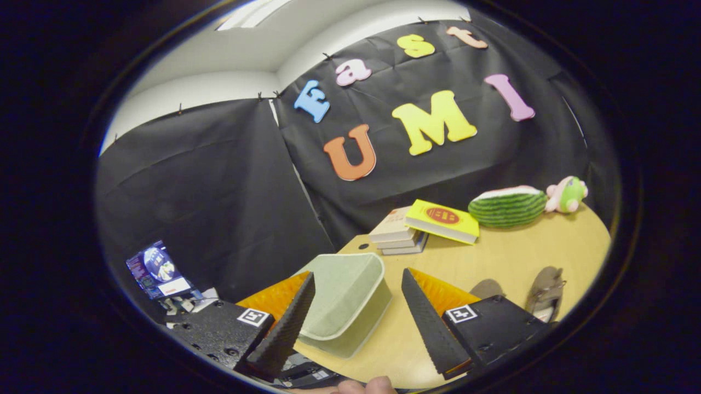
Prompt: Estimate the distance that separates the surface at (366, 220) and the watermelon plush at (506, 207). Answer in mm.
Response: 794 millimeters

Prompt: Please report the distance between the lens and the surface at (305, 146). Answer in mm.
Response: 1194 millimeters

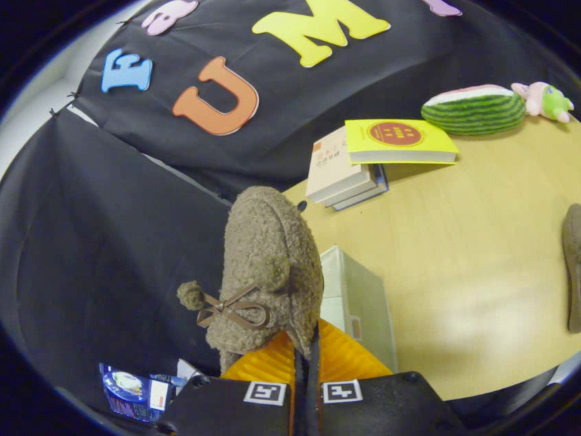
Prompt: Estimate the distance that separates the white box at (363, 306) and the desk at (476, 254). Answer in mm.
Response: 240 millimeters

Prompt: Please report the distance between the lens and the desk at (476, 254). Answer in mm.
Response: 299 millimeters

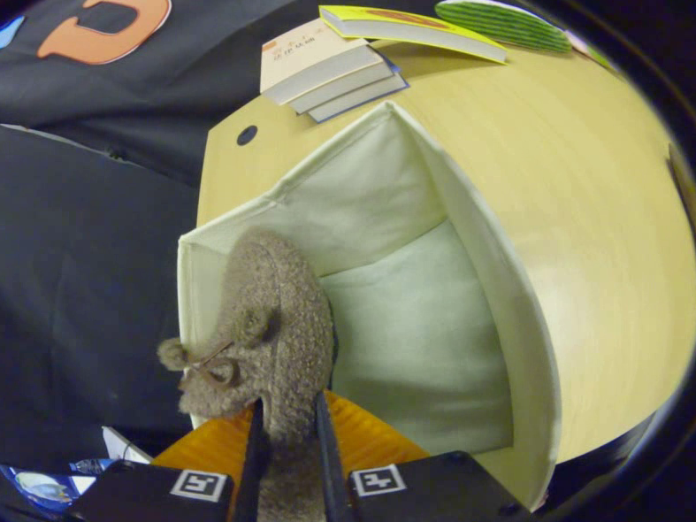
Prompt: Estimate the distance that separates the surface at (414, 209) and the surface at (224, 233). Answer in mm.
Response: 156 millimeters

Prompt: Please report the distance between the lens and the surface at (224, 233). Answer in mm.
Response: 204 millimeters

